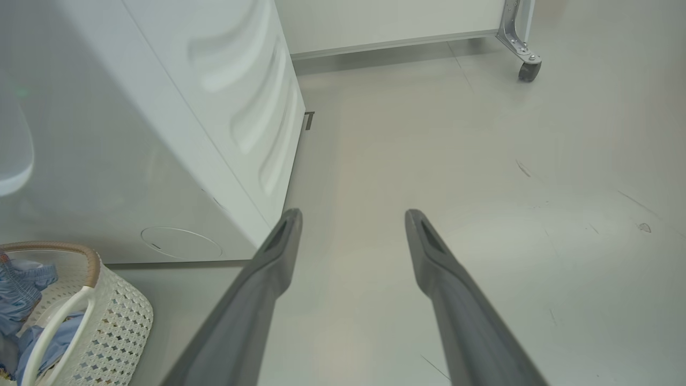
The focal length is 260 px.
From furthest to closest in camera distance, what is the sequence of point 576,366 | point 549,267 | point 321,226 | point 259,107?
point 321,226
point 259,107
point 549,267
point 576,366

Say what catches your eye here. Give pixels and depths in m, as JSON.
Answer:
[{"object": "caster", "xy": [529, 71], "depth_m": 0.703}, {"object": "white panel", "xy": [386, 21], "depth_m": 0.814}, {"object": "washer", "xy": [161, 118], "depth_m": 0.238}]

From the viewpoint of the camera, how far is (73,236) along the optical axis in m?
0.395

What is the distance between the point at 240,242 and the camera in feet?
1.302

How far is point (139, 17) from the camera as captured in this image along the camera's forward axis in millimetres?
215

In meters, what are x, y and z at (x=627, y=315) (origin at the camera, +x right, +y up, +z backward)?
(0.378, -0.134, -0.325)

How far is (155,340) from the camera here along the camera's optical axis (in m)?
0.415

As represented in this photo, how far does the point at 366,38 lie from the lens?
857mm

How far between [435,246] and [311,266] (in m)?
0.383

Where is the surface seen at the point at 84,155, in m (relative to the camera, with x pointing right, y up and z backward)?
(-0.262, 0.061, -0.260)

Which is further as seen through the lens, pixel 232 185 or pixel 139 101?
pixel 232 185

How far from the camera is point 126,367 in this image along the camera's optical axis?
14.27 inches

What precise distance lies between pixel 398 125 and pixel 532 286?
0.482 meters

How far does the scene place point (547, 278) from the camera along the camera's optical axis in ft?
1.233

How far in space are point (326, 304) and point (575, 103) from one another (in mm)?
766

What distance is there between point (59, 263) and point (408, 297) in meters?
0.544

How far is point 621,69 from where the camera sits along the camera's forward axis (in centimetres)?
68.9

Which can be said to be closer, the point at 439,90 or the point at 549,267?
the point at 549,267
